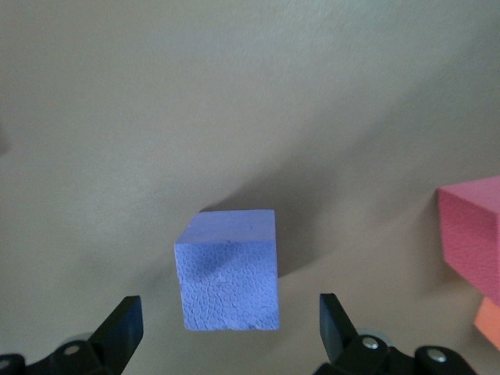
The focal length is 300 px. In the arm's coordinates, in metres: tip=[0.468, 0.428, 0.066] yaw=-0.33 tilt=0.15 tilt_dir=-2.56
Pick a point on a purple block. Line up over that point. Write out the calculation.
Purple block: pixel (226, 263)
Going straight down, the gripper lands at: (232, 298)
Offset right in the image ~ -0.002 m
Offset up in the image ~ 0.021 m
Image right, in the arm's axes = (cos(yaw), sin(yaw)) = (cos(-0.33), sin(-0.33)) = (0.946, -0.324)
Image up, in the arm's axes = (-sin(yaw), cos(yaw)) = (0.324, 0.946)
Move = offset right * image right + offset up * image up = -0.002 * (0.946, -0.324) + 0.021 * (0.324, 0.946) = (0.005, 0.021) m
New position = tip + move = (0.468, 0.428) + (0.005, 0.021) = (0.473, 0.449) m
Length of the move = sqrt(0.005**2 + 0.021**2) = 0.022 m
Lined up already (within 0.02 m)? 0.022 >= 0.02, so no
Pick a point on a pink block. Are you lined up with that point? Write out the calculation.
Pink block: pixel (469, 205)
Going straight down, the gripper lands at: (232, 298)
Offset right in the image ~ 0.142 m
Offset up in the image ~ 0.041 m
Image right, in the arm's axes = (cos(yaw), sin(yaw)) = (cos(-0.33), sin(-0.33)) = (0.946, -0.324)
Image up, in the arm's axes = (-sin(yaw), cos(yaw)) = (0.324, 0.946)
Move = offset right * image right + offset up * image up = 0.142 * (0.946, -0.324) + 0.041 * (0.324, 0.946) = (0.148, -0.007) m
New position = tip + move = (0.468, 0.428) + (0.148, -0.007) = (0.616, 0.421) m
Length of the move = sqrt(0.148**2 + (-0.007)**2) = 0.148 m
Lined up (within 0.02 m)? 0.148 >= 0.02, so no
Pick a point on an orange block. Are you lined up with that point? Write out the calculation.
Orange block: pixel (487, 322)
Going straight down, the gripper lands at: (232, 298)
Offset right in the image ~ 0.183 m
Offset up in the image ~ -0.058 m
Image right, in the arm's axes = (cos(yaw), sin(yaw)) = (cos(-0.33), sin(-0.33)) = (0.946, -0.324)
Image up, in the arm's axes = (-sin(yaw), cos(yaw)) = (0.324, 0.946)
Move = offset right * image right + offset up * image up = 0.183 * (0.946, -0.324) + (-0.058) * (0.324, 0.946) = (0.154, -0.114) m
New position = tip + move = (0.468, 0.428) + (0.154, -0.114) = (0.622, 0.314) m
Length of the move = sqrt(0.154**2 + (-0.114)**2) = 0.192 m
Lined up (within 0.02 m)? 0.192 >= 0.02, so no
